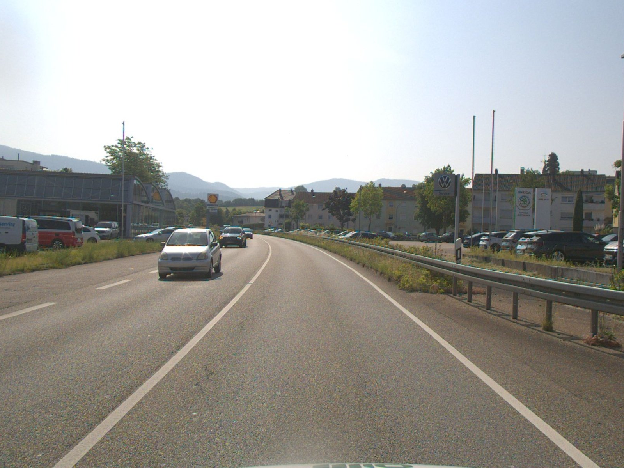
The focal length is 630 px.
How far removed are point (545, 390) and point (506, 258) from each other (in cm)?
2311

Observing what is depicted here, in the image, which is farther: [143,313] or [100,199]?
[100,199]

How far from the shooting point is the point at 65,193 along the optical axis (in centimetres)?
7022

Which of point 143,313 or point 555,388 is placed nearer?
point 555,388

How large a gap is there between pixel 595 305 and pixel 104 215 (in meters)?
77.4

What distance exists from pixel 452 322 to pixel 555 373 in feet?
12.7

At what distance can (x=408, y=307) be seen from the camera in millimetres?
12804

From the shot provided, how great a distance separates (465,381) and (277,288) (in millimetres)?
10809

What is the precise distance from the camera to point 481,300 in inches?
580

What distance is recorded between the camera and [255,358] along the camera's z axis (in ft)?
24.7

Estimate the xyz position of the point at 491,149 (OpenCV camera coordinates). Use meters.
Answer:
(10.32, -4.59, 35.84)

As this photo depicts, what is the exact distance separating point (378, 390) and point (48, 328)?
20.2 ft

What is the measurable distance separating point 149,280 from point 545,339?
13.8m

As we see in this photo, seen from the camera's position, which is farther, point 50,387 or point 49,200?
point 49,200

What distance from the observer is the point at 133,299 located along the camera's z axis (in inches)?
562

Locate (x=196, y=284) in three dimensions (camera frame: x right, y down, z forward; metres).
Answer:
(-3.33, 1.39, 18.30)

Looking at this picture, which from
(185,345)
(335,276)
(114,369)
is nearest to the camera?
(114,369)

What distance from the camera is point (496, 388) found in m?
6.27

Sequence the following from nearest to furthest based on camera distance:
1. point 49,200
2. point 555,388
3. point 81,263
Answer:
point 555,388, point 81,263, point 49,200

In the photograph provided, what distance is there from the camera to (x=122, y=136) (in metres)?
41.9

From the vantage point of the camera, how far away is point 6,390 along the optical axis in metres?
6.09

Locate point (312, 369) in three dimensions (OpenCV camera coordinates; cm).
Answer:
(1, 143, 699)

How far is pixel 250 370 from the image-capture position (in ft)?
22.7
